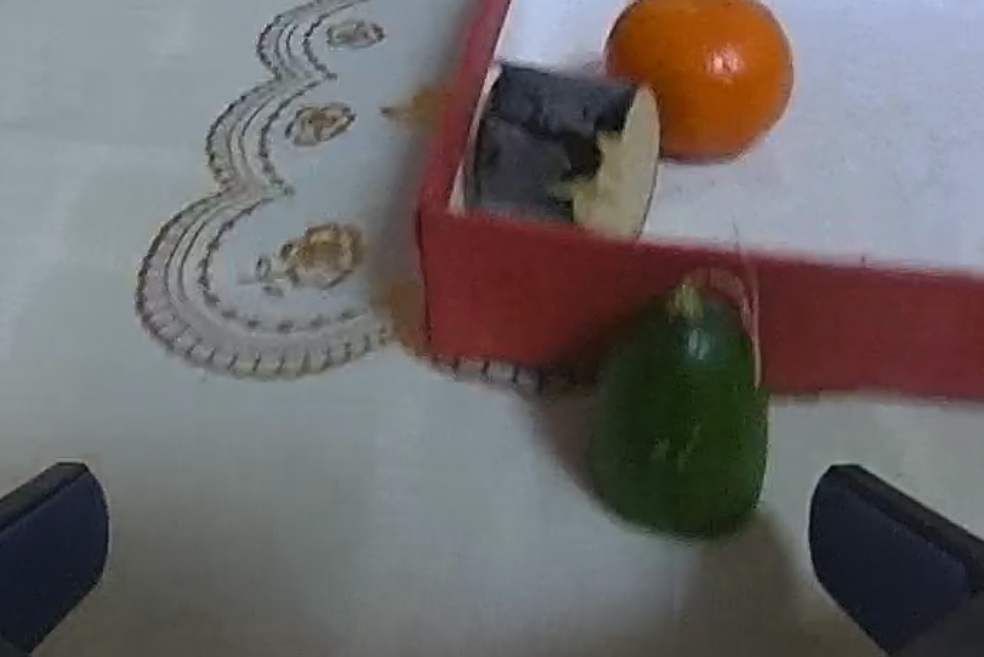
Q1. Should a rope on the dark green fruit at pixel [677, 458] be pulled leftwards to centre it in the frame?
A1. Yes.

Q2. To push the large orange at pixel [708, 52] off the nearer of the photo's left and right edges, which side of it do I poke, right or left?
A2. Left.

Q3. Suppose the image is rotated 180 degrees. Which of the large orange at pixel [708, 52] or the dark green fruit at pixel [677, 458] would end up nearer the bottom edge?
A3. The large orange.

Q4. If the gripper always grabs whichever remaining object is closest to the camera, would it grab the dark green fruit at pixel [677, 458] earlier than the large orange at pixel [708, 52]?
A4. Yes.

